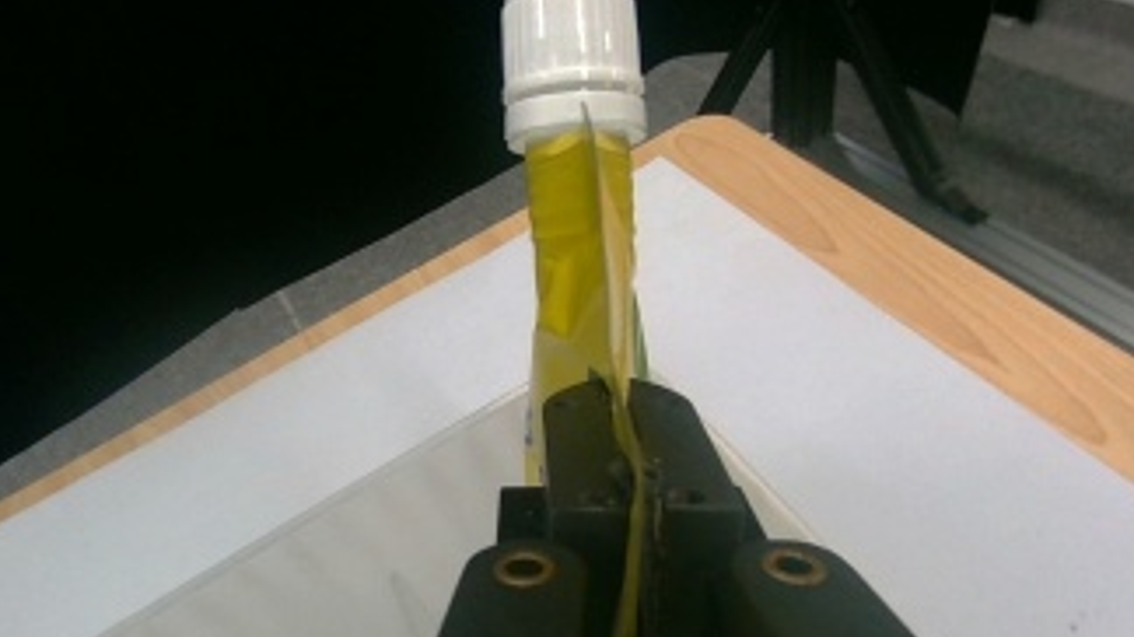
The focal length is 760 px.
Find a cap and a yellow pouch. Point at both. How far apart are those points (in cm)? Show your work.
Cap: at (568, 64), depth ~ 9.5 cm
Yellow pouch: at (586, 299), depth ~ 11.1 cm
Gap in the image plane ~ 2.7 cm
Depth gap = 11.1 - 9.5 = 1.6 cm
Total distance = sqrt(gap in the image plane**2 + depth gap**2) = sqrt(2.7**2 + 1.6**2) = 3.1 cm
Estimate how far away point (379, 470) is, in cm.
21.3
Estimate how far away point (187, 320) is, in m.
1.205
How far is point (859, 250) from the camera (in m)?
0.371
